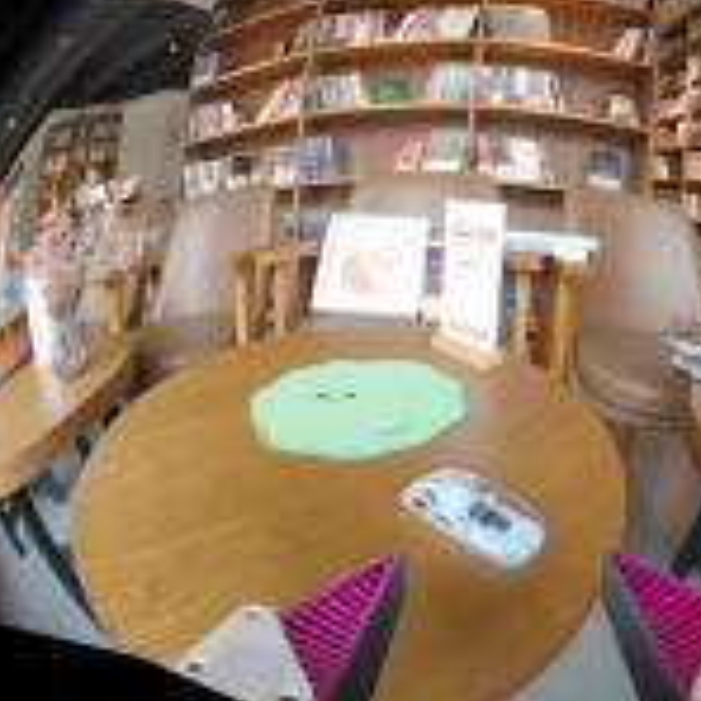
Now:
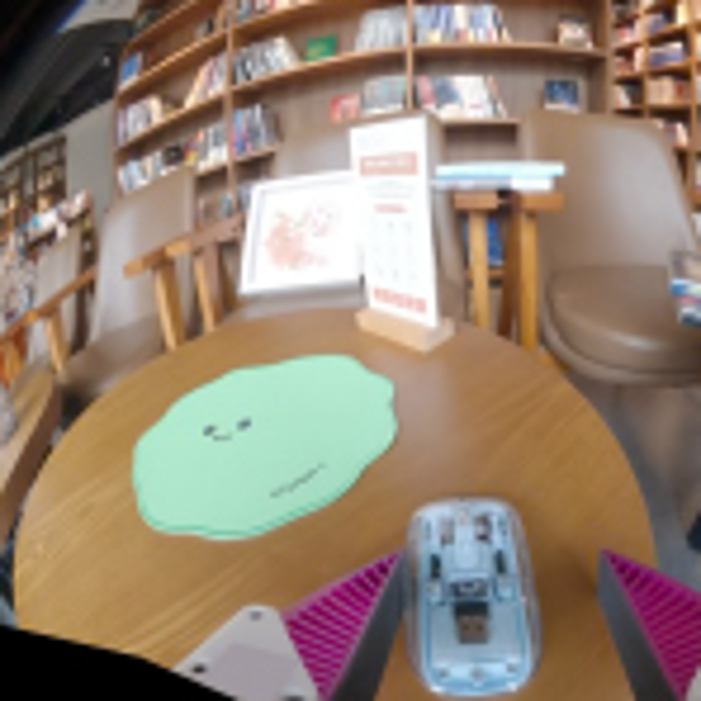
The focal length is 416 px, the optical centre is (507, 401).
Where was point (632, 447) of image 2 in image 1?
[633, 492]
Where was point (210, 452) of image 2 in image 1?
[324, 408]
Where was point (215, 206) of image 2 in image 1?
[281, 223]
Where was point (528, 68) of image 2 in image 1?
[577, 137]
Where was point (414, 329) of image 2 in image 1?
[476, 352]
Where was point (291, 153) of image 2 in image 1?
[366, 192]
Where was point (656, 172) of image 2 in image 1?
[677, 251]
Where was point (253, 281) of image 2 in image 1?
[322, 299]
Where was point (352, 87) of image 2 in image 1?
[416, 135]
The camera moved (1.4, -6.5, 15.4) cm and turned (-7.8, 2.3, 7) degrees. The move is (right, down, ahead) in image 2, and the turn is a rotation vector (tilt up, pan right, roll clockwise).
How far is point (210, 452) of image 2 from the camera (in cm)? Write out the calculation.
In image 1: (324, 408)
Lens distortion: too large to triangulate
Depth ~ 26.2 cm
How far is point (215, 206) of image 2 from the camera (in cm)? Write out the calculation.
In image 1: (281, 223)
Lens distortion: too large to triangulate
Depth ~ 162.6 cm
